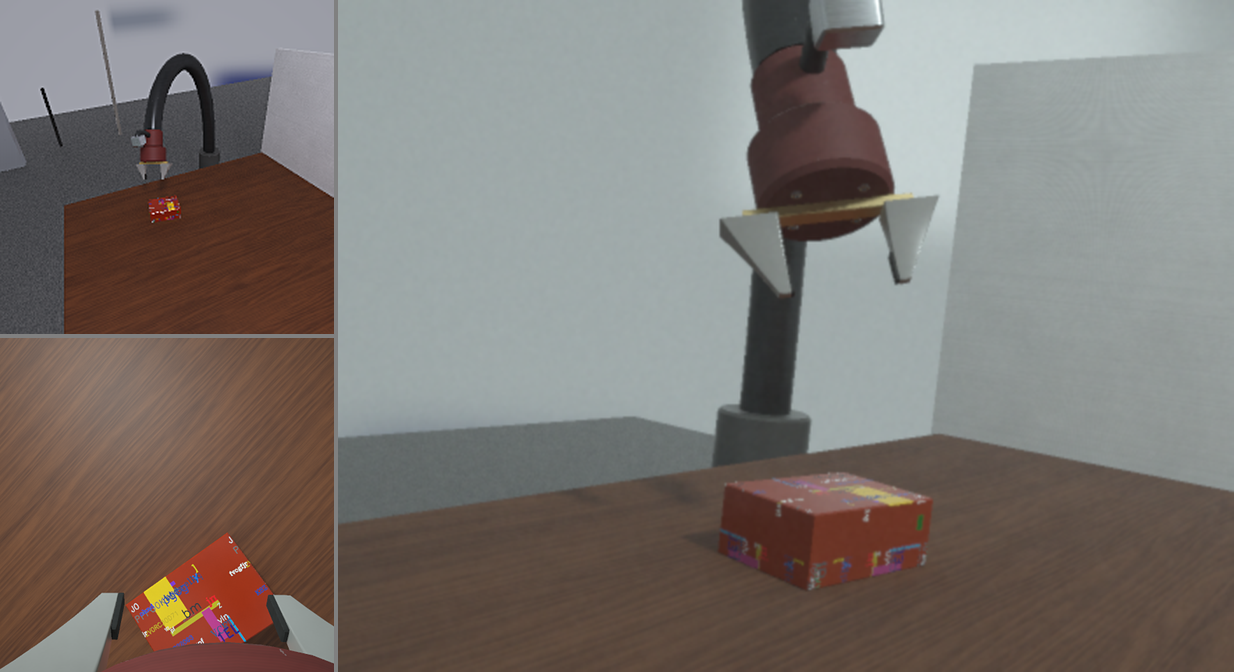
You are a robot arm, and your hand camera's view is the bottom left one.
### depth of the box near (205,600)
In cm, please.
20.8 centimeters

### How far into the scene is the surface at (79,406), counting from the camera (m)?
0.291 meters

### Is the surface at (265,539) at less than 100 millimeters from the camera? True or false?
false

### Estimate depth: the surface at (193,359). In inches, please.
10.7 inches

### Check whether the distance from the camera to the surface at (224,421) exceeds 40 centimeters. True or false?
false

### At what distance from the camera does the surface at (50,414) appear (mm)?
297 millimeters

